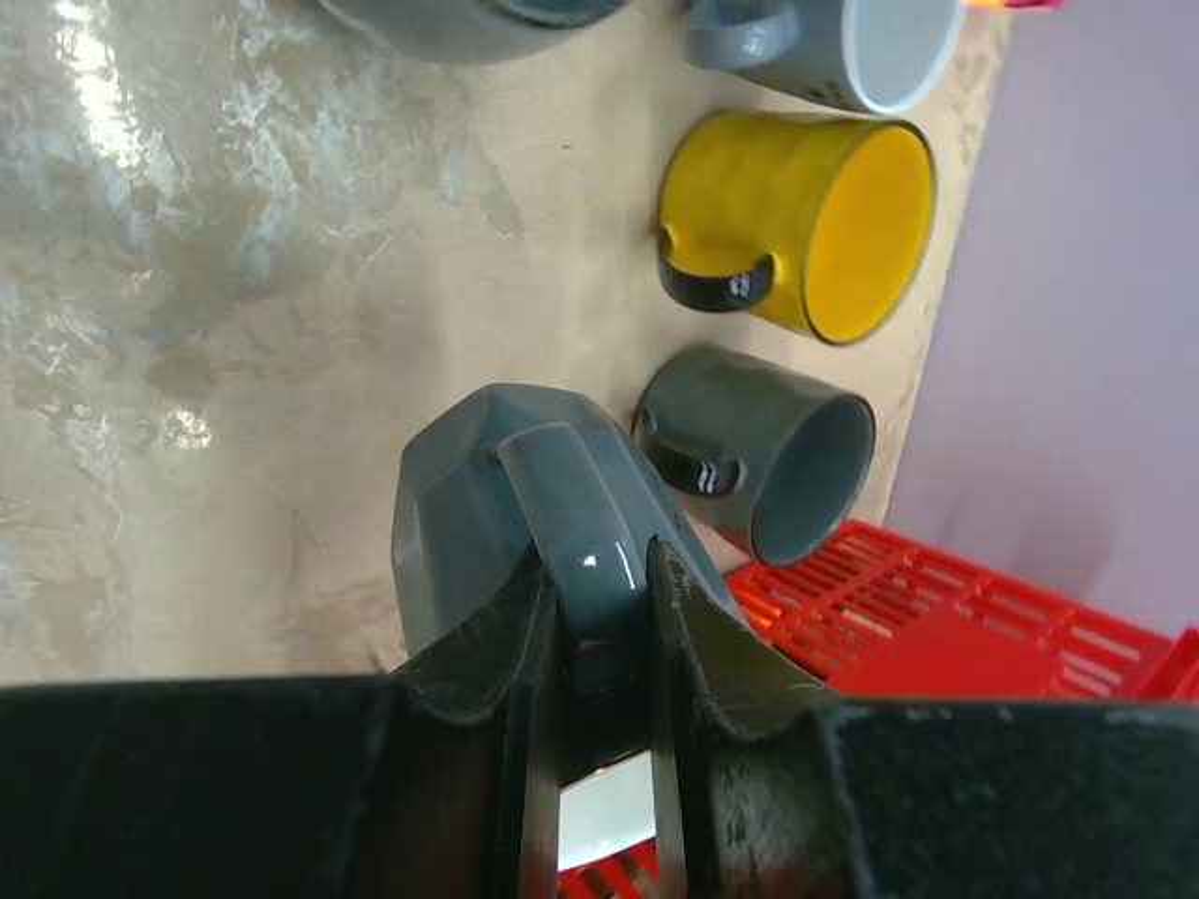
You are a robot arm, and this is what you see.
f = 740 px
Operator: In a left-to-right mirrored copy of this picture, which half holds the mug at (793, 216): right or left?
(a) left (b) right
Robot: a
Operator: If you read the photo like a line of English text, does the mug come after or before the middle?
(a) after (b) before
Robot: a
